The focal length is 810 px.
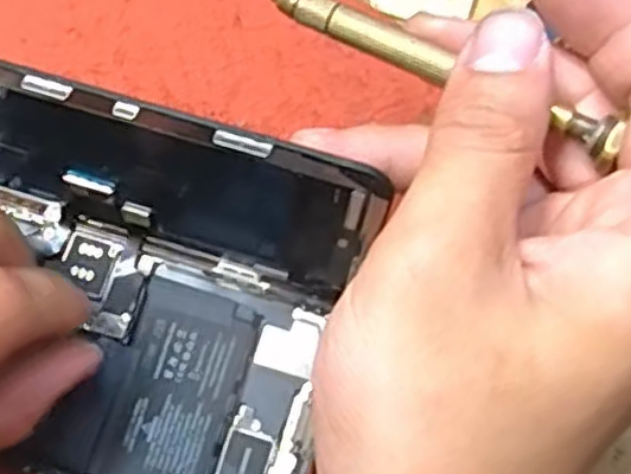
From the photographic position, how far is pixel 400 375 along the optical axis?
0.518 ft

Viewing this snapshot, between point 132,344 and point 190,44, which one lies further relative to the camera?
point 190,44

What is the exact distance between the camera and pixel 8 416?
21.2 cm

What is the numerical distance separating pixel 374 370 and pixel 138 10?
0.182 meters

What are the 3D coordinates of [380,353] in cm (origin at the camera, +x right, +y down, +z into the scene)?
(1.3, 2.3, 16.0)

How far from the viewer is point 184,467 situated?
0.244 metres

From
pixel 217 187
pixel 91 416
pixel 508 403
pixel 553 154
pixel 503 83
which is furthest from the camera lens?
pixel 217 187

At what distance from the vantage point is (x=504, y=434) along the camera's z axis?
0.155 m

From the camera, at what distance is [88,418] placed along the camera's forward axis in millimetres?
247

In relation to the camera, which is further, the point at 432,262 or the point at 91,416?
the point at 91,416

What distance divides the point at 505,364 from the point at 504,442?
0.049 ft

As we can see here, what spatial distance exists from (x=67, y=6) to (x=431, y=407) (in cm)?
20.4

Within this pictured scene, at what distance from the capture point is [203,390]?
0.817 ft

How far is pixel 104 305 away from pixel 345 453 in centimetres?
11.7

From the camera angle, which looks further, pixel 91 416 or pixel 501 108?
pixel 91 416

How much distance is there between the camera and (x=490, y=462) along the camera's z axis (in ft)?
0.512

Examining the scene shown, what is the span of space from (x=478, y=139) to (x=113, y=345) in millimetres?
138

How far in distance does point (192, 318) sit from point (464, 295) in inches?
4.76

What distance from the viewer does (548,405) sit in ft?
0.507

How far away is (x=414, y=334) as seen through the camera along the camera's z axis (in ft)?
0.515

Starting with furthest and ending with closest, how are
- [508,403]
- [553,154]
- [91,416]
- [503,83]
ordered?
[91,416] → [553,154] → [503,83] → [508,403]

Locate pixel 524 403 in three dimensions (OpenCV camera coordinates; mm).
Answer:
(39, 31, 154)

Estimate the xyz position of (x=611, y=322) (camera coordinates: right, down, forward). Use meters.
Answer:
(0.056, 0.016, 0.156)
